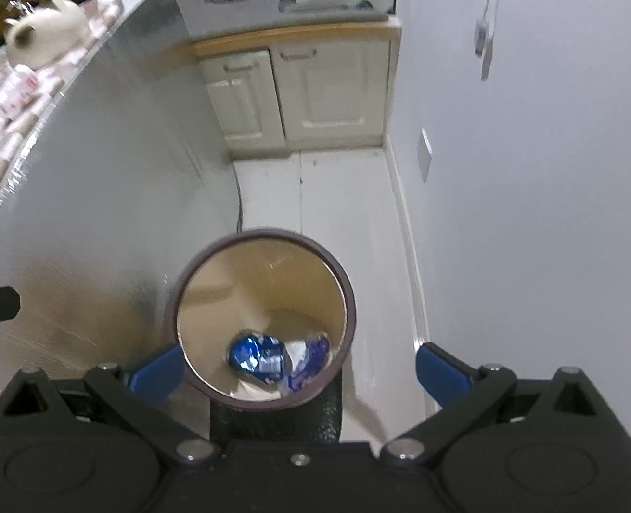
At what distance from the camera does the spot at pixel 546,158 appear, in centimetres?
33 centimetres
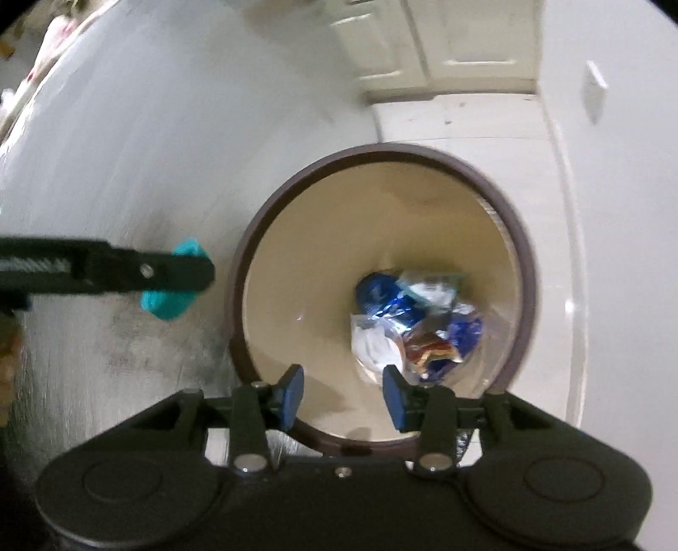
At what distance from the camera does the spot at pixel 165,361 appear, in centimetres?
31 centimetres
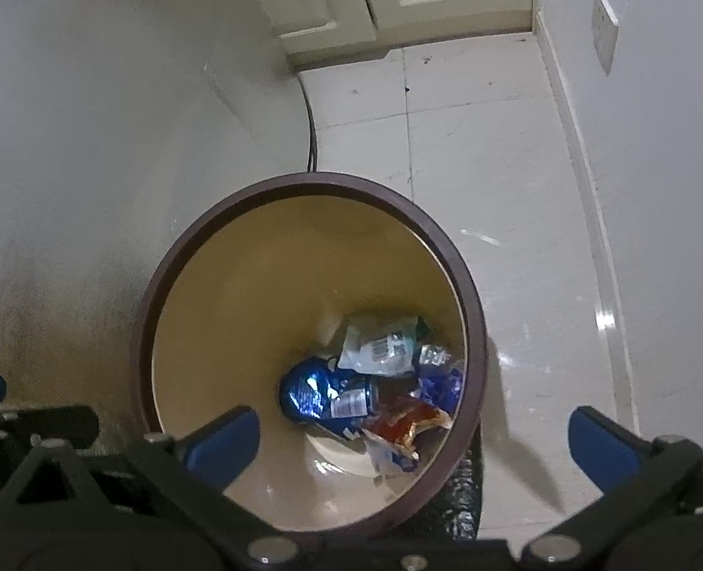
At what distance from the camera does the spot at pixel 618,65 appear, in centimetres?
50 centimetres
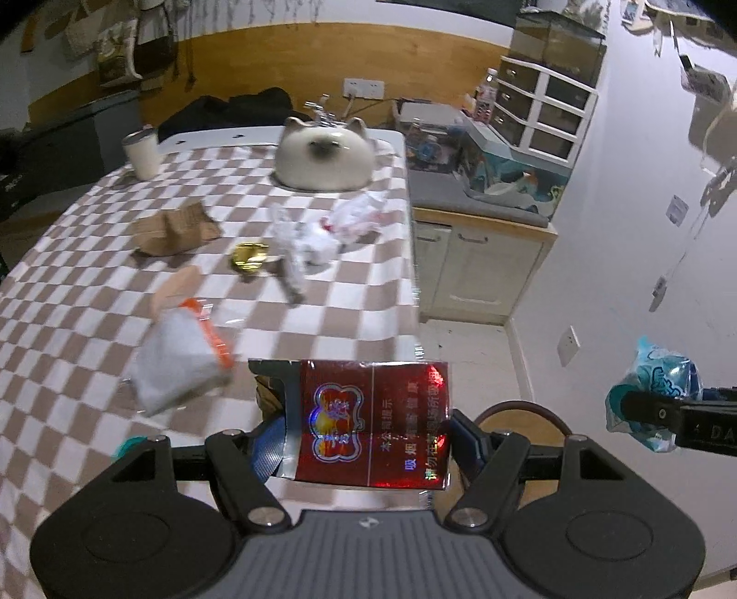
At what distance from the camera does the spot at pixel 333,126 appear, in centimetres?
48 centimetres
